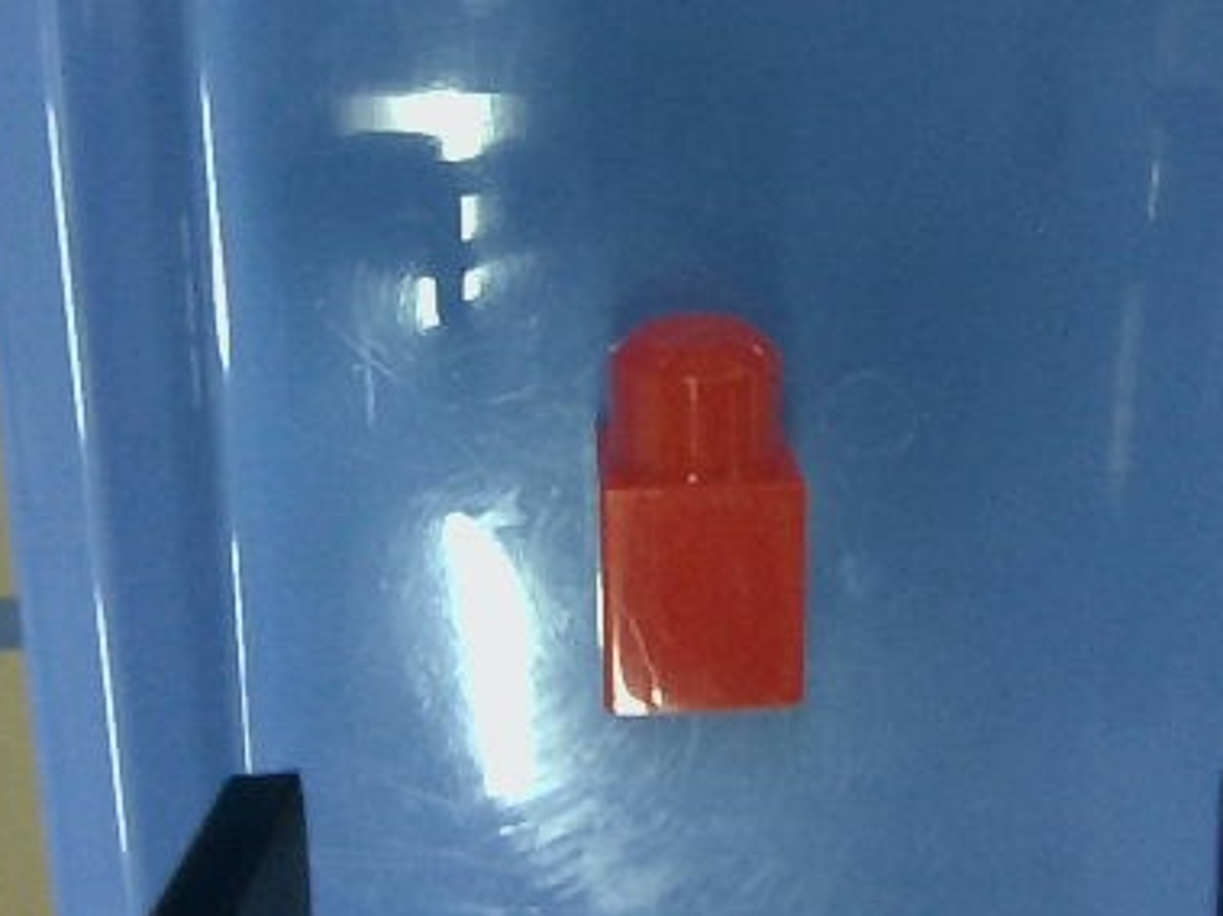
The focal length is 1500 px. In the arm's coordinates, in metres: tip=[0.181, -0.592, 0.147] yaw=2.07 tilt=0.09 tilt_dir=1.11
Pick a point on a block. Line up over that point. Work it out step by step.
Block: pixel (701, 524)
Spot straight below the gripper: (698, 559)
Gap right in the image ~ 0.001 m
Gap up in the image ~ 0.005 m
Image right, in the arm's axes = (cos(yaw), sin(yaw)) = (cos(2.07), sin(2.07)) = (-0.479, 0.878)
Image up, in the arm's axes = (-sin(yaw), cos(yaw)) = (-0.878, -0.479)
Move = gap right * image right + gap up * image up = 0.001 * (-0.479, 0.878) + 0.005 * (-0.878, -0.479) = (-0.005, -0.002) m
New position = tip + move = (0.181, -0.592) + (-0.005, -0.002) = (0.176, -0.594) m
Distance to move = sqrt((-0.005)**2 + (-0.002)**2) = 0.005 m
Already lined up (within 0.02 m)? 0.005 < 0.02, so yes
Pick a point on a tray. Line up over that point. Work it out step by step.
Tray: pixel (117, 130)
Spot straight below the gripper: (698, 559)
Gap right in the image ~ -0.086 m
Gap up in the image ~ 0.066 m
Image right, in the arm's axes = (cos(yaw), sin(yaw)) = (cos(2.07), sin(2.07)) = (-0.479, 0.878)
Image up, in the arm's axes = (-sin(yaw), cos(yaw)) = (-0.878, -0.479)
Move = gap right * image right + gap up * image up = -0.086 * (-0.479, 0.878) + 0.066 * (-0.878, -0.479) = (-0.017, -0.107) m
New position = tip + move = (0.181, -0.592) + (-0.017, -0.107) = (0.164, -0.699) m
Distance to move = sqrt((-0.017)**2 + (-0.107)**2) = 0.108 m
Already lined up (within 0.02 m)? 0.108 >= 0.02, so no
